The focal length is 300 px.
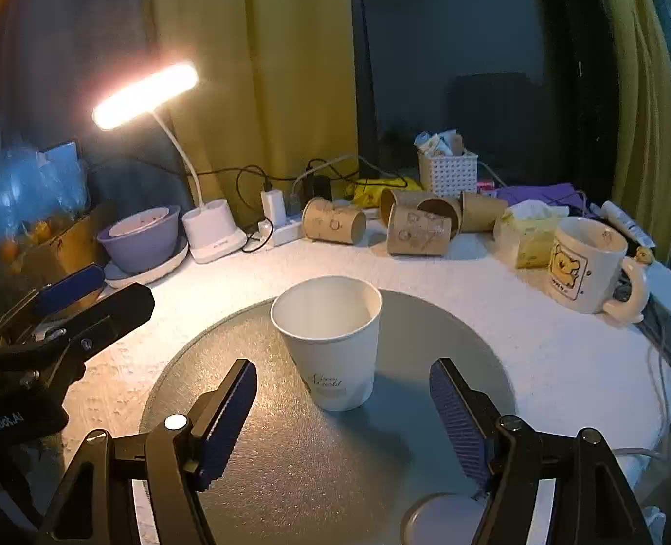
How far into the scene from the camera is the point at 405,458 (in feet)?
0.54

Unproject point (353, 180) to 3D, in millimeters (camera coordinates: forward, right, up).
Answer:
(576, 34, 183)

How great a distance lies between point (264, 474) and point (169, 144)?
0.51 m

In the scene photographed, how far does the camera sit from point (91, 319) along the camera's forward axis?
8.6 cm

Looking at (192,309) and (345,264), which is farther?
(345,264)

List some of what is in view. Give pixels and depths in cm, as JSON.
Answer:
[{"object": "round grey mat", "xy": [298, 489], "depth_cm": 15.4}, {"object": "lit white desk lamp", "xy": [145, 95], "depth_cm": 28.2}, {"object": "glazed ceramic mug", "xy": [585, 265], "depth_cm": 23.3}, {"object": "white paper cup", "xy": [330, 341], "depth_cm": 16.1}]

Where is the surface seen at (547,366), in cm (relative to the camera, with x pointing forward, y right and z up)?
(20.9, 19.0, -8.3)

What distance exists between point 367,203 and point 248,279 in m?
0.26

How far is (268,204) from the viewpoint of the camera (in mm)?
497

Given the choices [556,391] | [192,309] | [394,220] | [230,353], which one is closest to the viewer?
[556,391]

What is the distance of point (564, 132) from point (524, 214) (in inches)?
33.93

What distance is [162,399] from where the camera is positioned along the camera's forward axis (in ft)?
0.74

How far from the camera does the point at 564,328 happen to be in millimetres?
243

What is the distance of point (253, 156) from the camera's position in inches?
20.89

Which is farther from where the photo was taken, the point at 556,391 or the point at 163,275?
the point at 163,275

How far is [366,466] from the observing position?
0.16 meters

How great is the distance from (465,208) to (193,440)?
0.46 metres

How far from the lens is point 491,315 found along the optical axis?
0.28 metres
